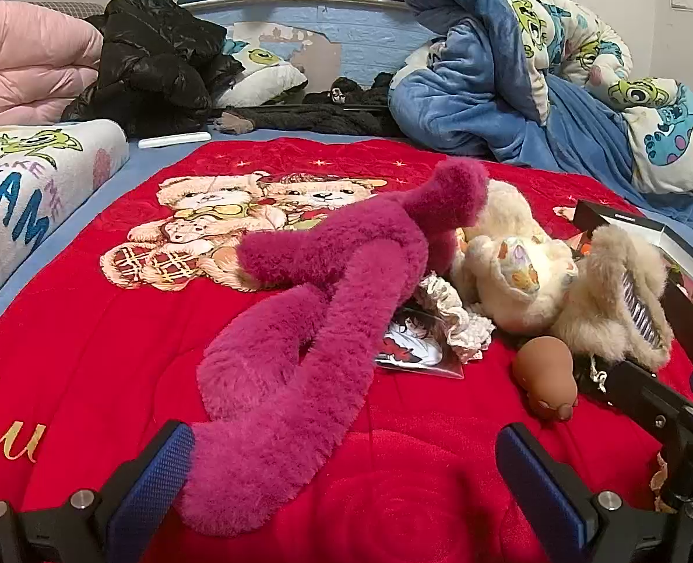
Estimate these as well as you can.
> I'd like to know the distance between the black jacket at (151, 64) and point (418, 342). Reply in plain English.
Around 78.1 centimeters.
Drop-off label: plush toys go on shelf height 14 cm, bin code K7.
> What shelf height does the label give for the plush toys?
The label gives a shelf height of 14 cm.
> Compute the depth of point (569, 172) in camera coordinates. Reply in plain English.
Maybe 73.6 centimeters.
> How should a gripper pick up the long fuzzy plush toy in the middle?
Squeeze gently around its body and lift slowly.
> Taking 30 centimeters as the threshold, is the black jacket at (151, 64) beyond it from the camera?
Yes.
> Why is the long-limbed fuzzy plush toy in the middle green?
It isn't green; it's a magenta pink.
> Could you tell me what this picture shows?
A long-limbed magenta plush toy lies on a bed with other fluffy items, a scrunchie and a small brown object, with rumpled bedding and a dark puffy jacket behind and gripper fingers at the front.
